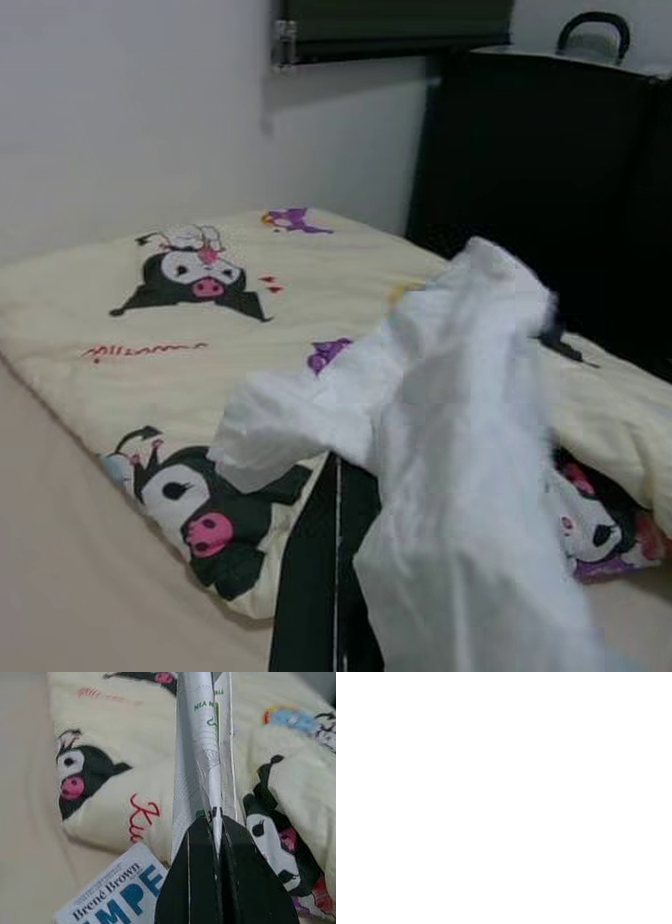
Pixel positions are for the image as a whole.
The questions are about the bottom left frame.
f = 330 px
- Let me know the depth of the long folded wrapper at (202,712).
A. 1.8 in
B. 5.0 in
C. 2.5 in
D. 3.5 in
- B
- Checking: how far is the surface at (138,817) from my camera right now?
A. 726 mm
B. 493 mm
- B
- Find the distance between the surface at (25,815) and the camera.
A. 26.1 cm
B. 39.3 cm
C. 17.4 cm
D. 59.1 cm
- D
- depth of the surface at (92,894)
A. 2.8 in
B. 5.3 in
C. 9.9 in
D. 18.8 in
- D
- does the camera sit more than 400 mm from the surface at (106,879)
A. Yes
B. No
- A
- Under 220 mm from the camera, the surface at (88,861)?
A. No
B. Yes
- A
